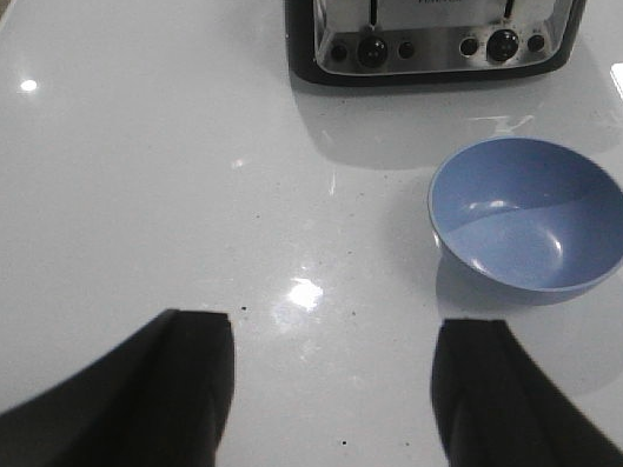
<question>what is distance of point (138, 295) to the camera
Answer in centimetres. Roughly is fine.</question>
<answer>Roughly 42 centimetres.</answer>
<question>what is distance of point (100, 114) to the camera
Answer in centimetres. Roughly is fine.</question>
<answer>Roughly 55 centimetres.</answer>
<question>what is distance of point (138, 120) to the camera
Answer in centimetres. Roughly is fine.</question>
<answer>Roughly 54 centimetres.</answer>
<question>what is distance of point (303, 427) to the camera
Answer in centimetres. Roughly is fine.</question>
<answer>Roughly 36 centimetres.</answer>
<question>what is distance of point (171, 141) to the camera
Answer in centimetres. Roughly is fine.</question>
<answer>Roughly 52 centimetres.</answer>
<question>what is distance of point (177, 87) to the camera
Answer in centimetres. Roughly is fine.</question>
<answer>Roughly 57 centimetres.</answer>
